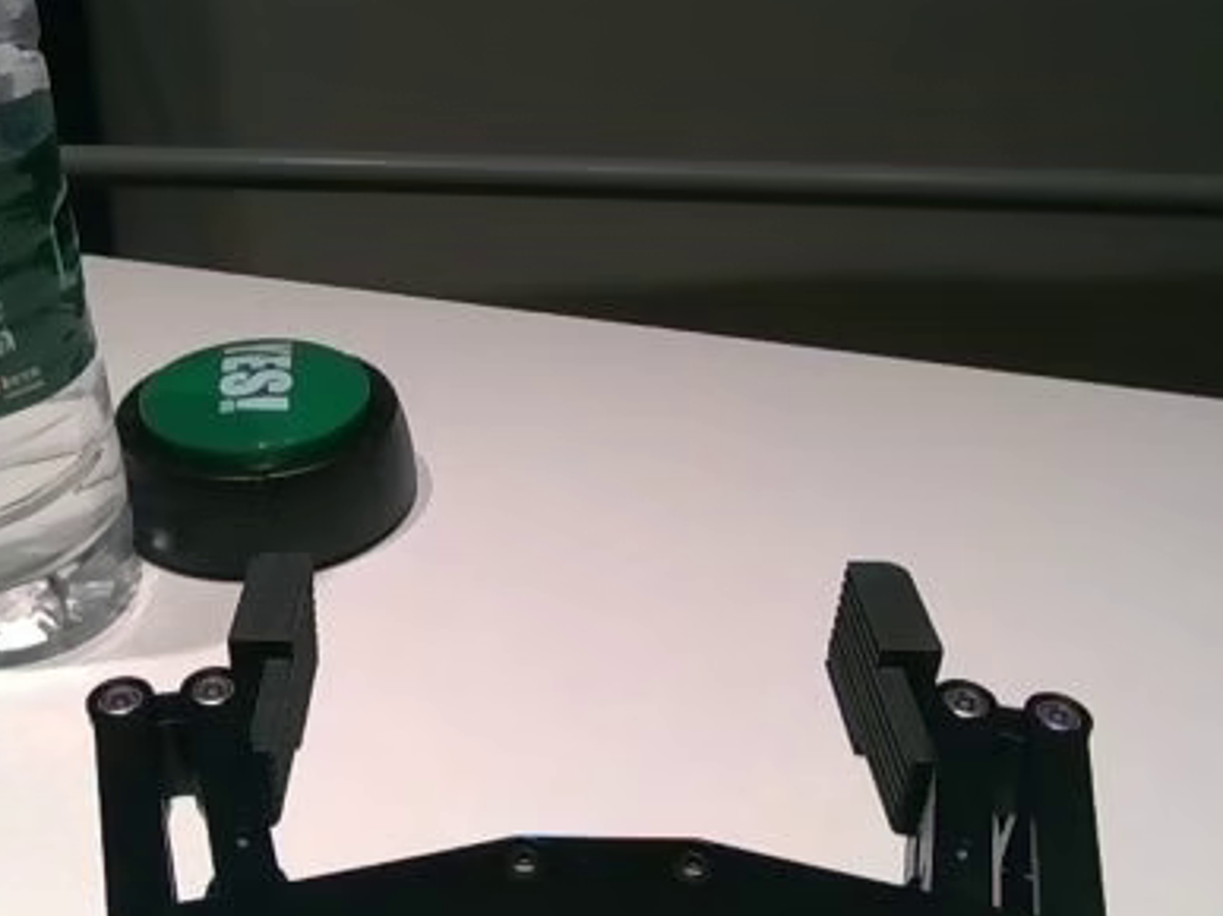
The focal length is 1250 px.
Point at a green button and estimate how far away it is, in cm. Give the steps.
Location: (257, 409)
Endpoints: (141, 415), (368, 398)
Size in the image = sqrt((368 - 141)^2 + (415 - 398)^2) = 228 px
Real size: about 6.2 cm
Depth = focal length * real size / size in the image = 1250 * 6.2 / 228 = 34.0 cm
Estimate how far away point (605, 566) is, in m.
0.340
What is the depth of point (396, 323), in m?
0.471
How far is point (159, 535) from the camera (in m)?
0.338
